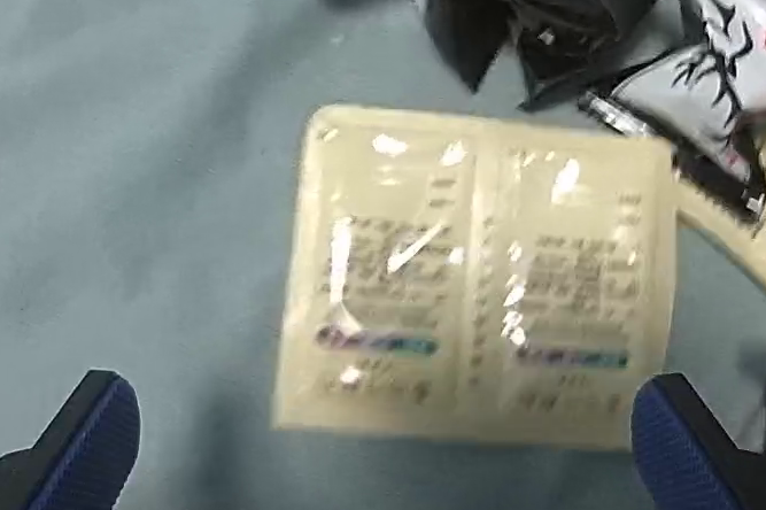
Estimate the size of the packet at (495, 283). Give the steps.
Actual size ≈ 9.2 cm
Edge pixels: (290, 264), (672, 300)
Size in pixels = √((672 − 290)² + (300 − 264)²) = 384 px
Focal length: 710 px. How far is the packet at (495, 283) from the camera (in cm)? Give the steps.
Distance from the camera = focal length × actual size / size in pixels = 710 × 9.2 / 384 = 17.0 cm
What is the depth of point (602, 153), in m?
0.170
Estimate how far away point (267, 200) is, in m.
0.165
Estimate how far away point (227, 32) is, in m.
0.175
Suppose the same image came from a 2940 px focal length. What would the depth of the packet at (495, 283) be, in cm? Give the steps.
Distance from the camera = focal length × actual size / size in pixels = 2940 × 9.2 / 384 = 70.4 cm
